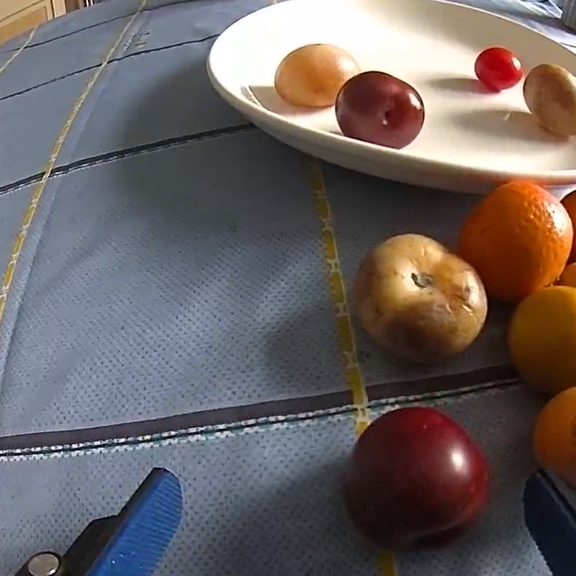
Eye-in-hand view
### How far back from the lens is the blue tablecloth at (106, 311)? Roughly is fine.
Measured from the camera, the blue tablecloth at (106, 311) is 6 inches away.

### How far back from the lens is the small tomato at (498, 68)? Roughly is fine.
Measured from the camera, the small tomato at (498, 68) is 9 inches away.

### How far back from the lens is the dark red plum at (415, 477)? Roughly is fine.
Measured from the camera, the dark red plum at (415, 477) is 4 inches away.

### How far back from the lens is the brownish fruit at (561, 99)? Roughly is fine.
Measured from the camera, the brownish fruit at (561, 99) is 8 inches away.

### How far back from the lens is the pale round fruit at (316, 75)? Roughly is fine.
Measured from the camera, the pale round fruit at (316, 75) is 8 inches away.

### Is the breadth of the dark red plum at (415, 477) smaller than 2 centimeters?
No

